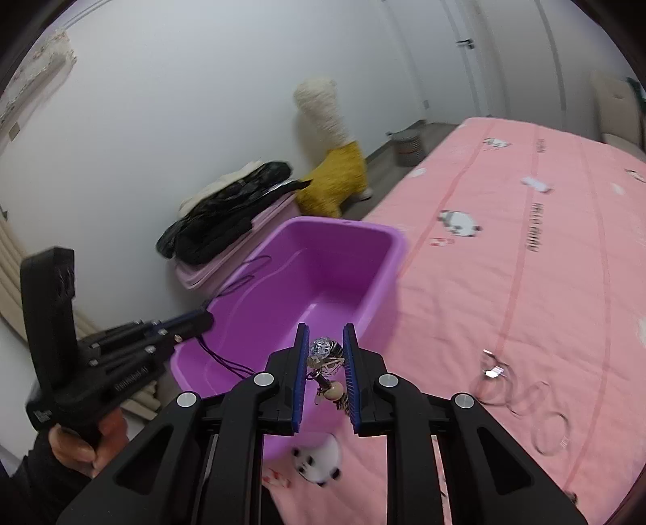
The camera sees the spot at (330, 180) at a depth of 143.4cm.
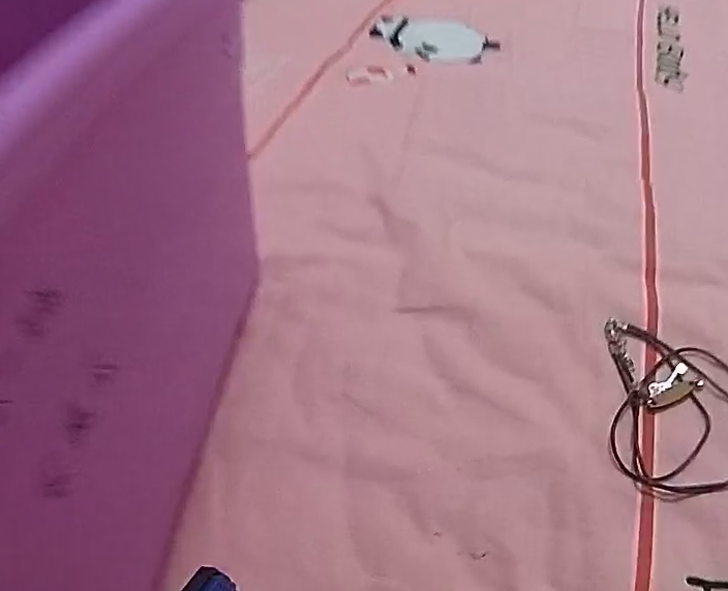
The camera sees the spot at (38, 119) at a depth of 11.0cm.
